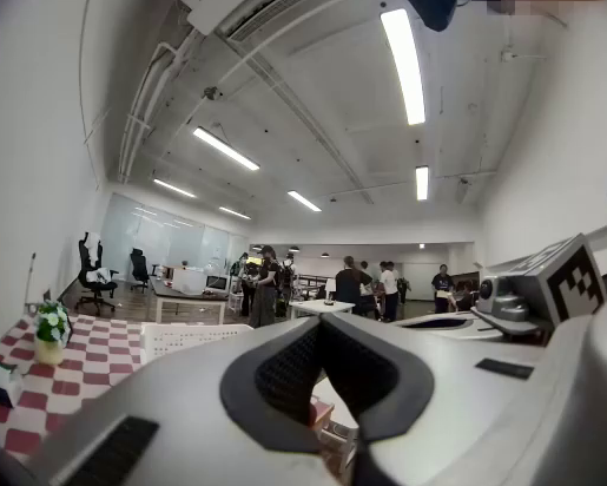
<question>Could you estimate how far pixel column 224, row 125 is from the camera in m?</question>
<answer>2.76 meters</answer>
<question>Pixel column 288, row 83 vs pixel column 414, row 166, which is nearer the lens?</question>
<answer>pixel column 288, row 83</answer>
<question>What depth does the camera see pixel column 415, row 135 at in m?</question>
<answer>2.18 meters</answer>
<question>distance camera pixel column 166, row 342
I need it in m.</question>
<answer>0.43 meters</answer>
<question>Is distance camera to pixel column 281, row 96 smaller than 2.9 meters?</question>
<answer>yes</answer>
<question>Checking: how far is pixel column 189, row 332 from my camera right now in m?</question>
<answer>0.48 meters</answer>
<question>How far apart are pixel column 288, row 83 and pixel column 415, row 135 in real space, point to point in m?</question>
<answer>2.05 meters</answer>
